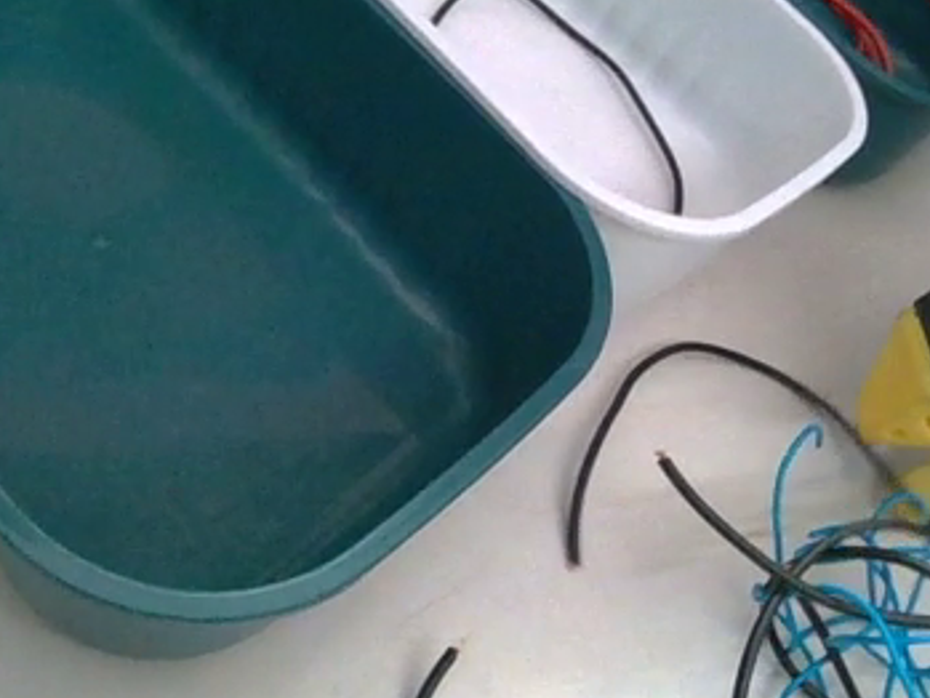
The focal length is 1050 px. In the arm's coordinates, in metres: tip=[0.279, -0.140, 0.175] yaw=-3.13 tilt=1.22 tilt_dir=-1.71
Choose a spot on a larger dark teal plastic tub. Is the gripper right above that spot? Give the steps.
Larger dark teal plastic tub: pixel (185, 265)
Spot straight below the gripper: below the picture
Error right in the picture ≈ -0.025 m
Error up in the picture ≈ 0.155 m
Picture right, in the arm's axes = (cos(yaw), sin(yaw)) = (cos(-3.13), sin(-3.13)) = (-1.000, -0.012)
Picture up, in the arm's axes = (-sin(yaw), cos(yaw)) = (0.012, -1.000)
Move = error right × picture right + error up × picture up = -0.025 × (-1.000, -0.012) + 0.155 × (0.012, -1.000) = (0.027, -0.155) m
Goal = tip + move = (0.279, -0.140) + (0.027, -0.155) = (0.306, -0.295) m
Length of the move = √(0.027² + (-0.155)²) = 0.157 m
Lined up (within 0.02 m)? 0.157 ≥ 0.02, so no
